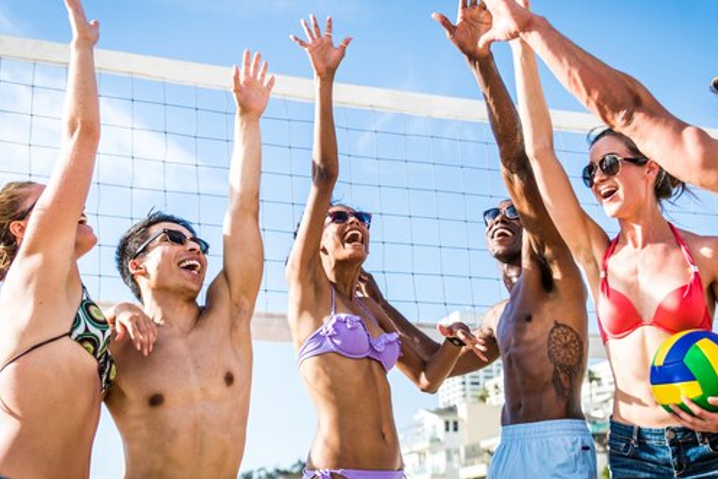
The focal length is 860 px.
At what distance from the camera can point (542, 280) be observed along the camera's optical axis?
3.96 m

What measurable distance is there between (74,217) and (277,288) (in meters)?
3.59

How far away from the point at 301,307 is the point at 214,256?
79.5 inches

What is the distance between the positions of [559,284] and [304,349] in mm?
1237

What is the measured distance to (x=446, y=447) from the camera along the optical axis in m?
56.3

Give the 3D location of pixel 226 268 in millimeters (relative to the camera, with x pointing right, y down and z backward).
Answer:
(-602, 132, -3923)

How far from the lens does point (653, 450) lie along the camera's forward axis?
3.02m

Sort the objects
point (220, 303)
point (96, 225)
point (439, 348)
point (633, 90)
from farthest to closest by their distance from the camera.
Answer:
point (96, 225) > point (439, 348) > point (220, 303) > point (633, 90)

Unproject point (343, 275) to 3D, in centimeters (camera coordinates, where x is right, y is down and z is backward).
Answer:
(-8, 19, -453)

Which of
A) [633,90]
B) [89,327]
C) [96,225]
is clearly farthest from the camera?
[96,225]

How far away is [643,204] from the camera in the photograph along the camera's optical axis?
345 centimetres

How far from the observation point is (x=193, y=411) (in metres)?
3.50

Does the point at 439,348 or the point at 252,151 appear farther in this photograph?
the point at 439,348

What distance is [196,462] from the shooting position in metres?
3.43

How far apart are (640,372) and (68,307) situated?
2.05m

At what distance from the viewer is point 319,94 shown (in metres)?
4.40

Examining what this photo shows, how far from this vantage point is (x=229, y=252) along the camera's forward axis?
391cm

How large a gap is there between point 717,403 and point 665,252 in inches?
34.4

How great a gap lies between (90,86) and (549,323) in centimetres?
218

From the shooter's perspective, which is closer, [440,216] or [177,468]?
[177,468]

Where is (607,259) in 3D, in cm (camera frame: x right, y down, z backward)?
(101, 8, -344)

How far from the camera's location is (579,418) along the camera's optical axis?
3698mm

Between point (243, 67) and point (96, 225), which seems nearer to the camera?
point (243, 67)
